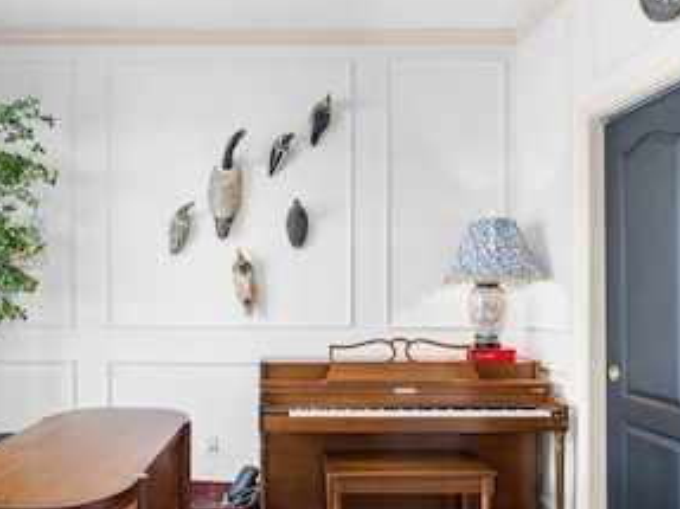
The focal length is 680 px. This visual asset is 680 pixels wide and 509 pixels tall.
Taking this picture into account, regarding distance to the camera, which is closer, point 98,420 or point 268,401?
point 98,420

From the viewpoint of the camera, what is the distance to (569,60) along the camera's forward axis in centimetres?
335

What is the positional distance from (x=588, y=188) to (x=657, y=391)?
0.92 m

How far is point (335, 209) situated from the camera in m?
3.77

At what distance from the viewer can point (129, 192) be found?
144 inches

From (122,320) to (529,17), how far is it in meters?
2.66

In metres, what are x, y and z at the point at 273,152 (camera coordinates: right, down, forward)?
(-0.38, -0.54, 3.68)

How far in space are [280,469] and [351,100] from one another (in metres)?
2.00

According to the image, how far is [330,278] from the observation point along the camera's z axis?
3.75 metres

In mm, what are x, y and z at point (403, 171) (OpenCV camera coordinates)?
(321, -443, 3828)

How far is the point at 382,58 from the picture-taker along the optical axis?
384 cm

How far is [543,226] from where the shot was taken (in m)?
3.54

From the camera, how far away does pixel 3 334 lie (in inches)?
138

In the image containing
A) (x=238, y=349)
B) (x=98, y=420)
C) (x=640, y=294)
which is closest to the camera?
(x=98, y=420)

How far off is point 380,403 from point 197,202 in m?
1.47

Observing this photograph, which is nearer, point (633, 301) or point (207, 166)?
point (633, 301)

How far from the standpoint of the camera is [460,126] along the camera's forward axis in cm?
386

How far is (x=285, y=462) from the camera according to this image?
10.8 ft

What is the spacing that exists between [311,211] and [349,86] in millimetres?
714

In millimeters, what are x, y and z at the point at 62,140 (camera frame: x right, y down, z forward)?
(-1547, -627, 3627)

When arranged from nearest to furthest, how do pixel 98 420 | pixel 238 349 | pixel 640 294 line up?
1. pixel 98 420
2. pixel 640 294
3. pixel 238 349

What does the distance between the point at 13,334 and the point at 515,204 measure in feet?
9.27

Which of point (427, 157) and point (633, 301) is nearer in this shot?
point (633, 301)
